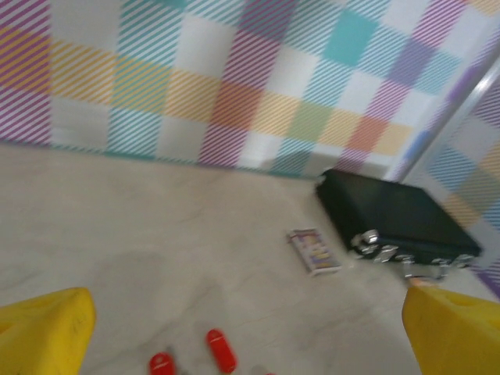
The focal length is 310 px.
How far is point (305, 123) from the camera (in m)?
0.663
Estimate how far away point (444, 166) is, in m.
0.796
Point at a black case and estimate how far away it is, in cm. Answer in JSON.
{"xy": [386, 220], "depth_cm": 55.3}
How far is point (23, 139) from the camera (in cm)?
50.6
